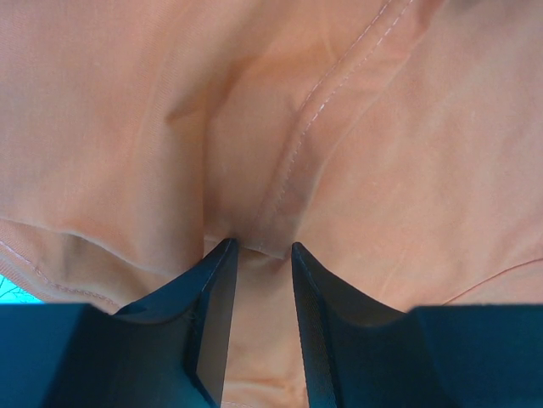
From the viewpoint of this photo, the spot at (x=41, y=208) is 12.7 cm away.
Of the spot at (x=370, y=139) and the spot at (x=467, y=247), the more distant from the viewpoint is the spot at (x=467, y=247).
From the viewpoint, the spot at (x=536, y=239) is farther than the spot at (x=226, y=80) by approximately 5.4 cm.
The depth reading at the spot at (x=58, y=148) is 11.9 cm.
